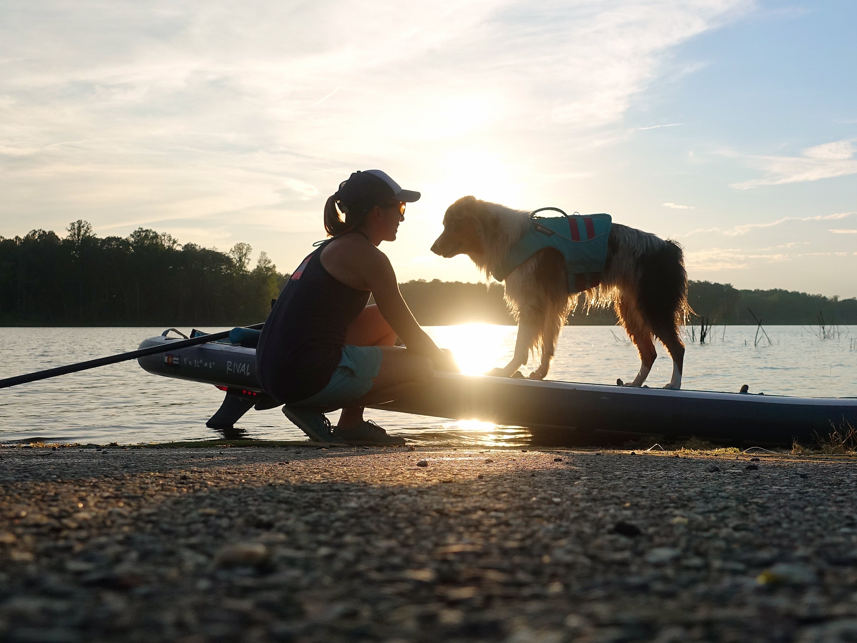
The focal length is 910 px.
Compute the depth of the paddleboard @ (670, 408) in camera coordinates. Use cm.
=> Estimated at 333.4cm.
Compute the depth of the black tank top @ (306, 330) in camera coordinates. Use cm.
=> Estimated at 272.4cm.
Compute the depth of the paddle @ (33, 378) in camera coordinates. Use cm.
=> Estimated at 283.8cm.
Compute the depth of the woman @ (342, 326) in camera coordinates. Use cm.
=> Estimated at 279.9cm.
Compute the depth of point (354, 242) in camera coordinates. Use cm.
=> Estimated at 263.1cm.
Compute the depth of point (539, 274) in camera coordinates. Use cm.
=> Estimated at 381.6cm.
